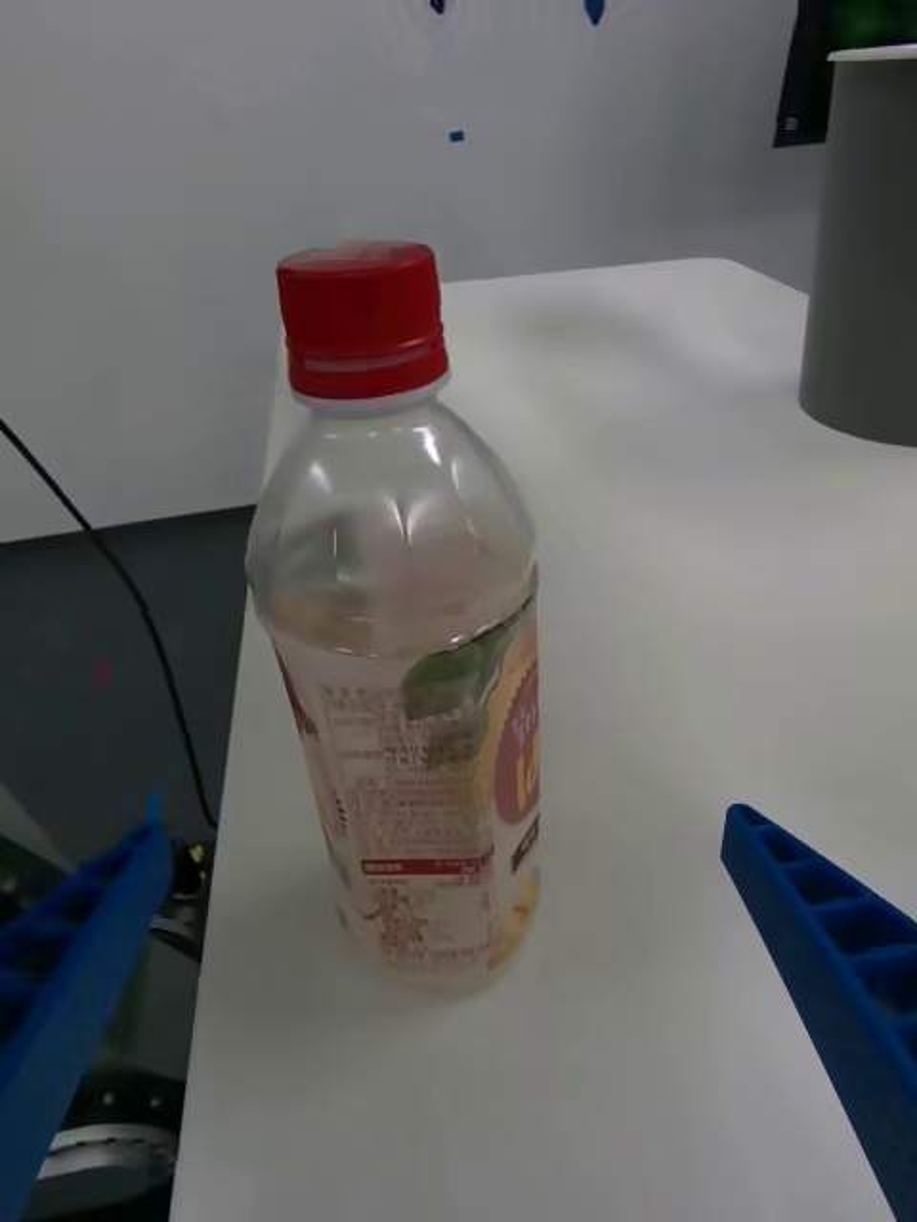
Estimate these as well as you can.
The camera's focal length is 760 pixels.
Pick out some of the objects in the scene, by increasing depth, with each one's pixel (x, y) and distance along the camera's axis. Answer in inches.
- plastic bottle: [390, 564]; 5.9 in
- gray plant pot: [860, 352]; 20.5 in

